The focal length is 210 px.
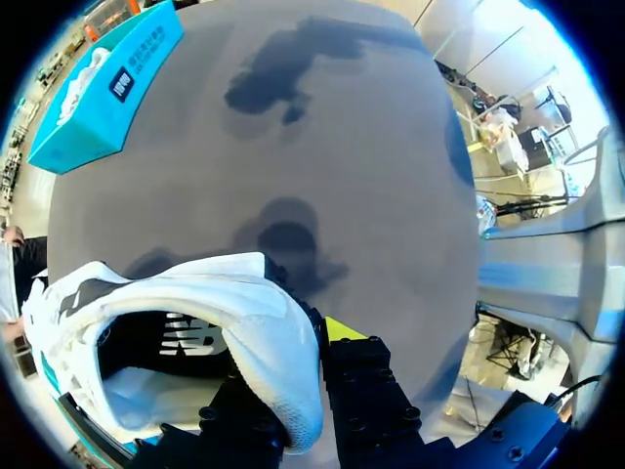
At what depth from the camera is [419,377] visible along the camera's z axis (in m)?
0.260

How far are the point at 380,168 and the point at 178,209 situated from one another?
28.0cm

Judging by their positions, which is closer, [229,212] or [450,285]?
[229,212]

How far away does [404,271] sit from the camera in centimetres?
26.3

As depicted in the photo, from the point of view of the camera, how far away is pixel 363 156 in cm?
26.3

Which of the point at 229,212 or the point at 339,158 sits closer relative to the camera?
the point at 229,212

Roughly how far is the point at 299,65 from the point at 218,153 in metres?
0.211

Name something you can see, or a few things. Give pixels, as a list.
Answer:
- shoe (196, 322)

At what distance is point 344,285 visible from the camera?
251 millimetres

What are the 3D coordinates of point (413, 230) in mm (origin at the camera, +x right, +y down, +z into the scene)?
(146, -13, 267)

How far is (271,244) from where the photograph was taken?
243 millimetres

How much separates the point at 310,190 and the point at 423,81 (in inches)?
14.45

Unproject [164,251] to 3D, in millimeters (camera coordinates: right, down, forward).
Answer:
(-194, 16, 224)

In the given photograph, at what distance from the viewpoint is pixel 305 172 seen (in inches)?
9.93

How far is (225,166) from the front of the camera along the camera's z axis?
240 mm

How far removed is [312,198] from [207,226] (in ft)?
0.443

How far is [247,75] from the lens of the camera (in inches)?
9.80

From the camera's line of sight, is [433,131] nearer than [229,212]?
No
